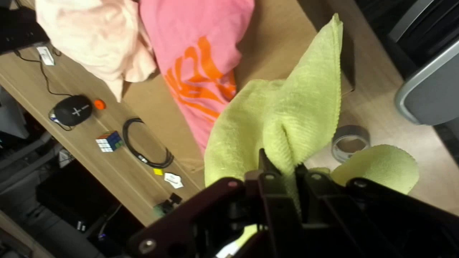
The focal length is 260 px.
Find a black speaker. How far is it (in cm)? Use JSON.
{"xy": [72, 110], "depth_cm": 90.2}
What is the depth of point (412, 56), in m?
0.617
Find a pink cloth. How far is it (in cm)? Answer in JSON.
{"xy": [200, 28], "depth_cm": 34.5}
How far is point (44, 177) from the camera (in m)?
2.809
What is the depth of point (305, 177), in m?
0.129
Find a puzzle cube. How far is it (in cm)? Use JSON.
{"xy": [109, 141], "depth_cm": 97.3}
